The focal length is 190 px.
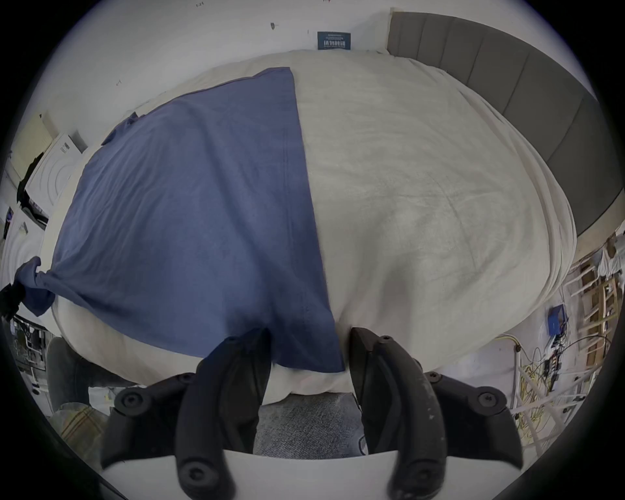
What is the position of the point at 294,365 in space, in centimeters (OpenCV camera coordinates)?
(-1.1, 7.1, 10.0)

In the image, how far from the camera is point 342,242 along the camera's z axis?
12.0 cm

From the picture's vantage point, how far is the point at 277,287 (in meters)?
0.117

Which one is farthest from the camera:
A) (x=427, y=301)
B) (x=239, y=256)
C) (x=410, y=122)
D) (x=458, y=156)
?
(x=410, y=122)

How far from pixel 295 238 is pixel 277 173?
0.207 ft

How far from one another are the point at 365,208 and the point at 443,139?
0.560 feet

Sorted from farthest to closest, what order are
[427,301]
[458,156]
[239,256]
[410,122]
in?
[410,122] > [458,156] > [239,256] > [427,301]

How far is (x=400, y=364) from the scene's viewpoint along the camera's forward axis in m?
0.062

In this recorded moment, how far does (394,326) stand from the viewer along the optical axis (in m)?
0.099

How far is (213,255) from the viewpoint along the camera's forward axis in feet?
0.421

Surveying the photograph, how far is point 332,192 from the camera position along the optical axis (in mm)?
137

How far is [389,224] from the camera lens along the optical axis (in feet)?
0.406

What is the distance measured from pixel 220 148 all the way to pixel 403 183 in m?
0.180

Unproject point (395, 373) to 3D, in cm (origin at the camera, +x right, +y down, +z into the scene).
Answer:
(3.3, 4.9, 5.8)

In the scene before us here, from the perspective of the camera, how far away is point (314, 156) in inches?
6.09

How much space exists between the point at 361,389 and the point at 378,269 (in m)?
0.073

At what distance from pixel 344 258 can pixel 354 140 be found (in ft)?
0.421

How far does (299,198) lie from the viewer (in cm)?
13.5

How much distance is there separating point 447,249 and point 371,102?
0.742 feet

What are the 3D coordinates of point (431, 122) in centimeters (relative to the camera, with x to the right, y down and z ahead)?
(16.5, -17.9, 18.1)

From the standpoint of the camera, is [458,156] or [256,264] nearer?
[256,264]

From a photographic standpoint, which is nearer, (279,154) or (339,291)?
(339,291)

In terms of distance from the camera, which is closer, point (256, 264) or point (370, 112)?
point (256, 264)
